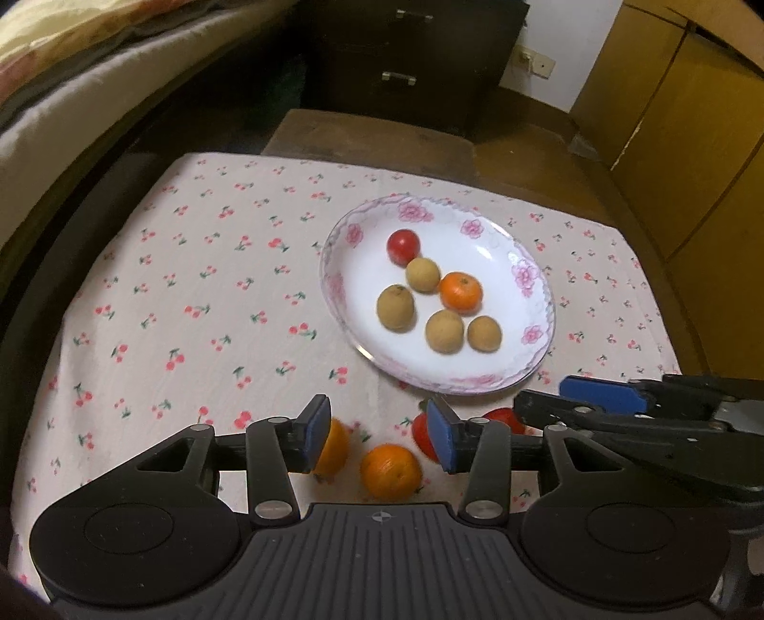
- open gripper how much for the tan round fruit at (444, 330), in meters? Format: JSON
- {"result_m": 0.027}
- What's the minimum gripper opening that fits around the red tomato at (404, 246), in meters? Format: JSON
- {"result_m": 0.028}
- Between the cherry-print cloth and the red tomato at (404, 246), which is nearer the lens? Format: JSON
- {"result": "cherry-print cloth"}
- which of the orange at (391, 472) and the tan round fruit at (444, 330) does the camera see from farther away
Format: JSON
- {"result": "tan round fruit"}
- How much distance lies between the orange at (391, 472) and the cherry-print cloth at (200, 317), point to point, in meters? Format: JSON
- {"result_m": 0.171}
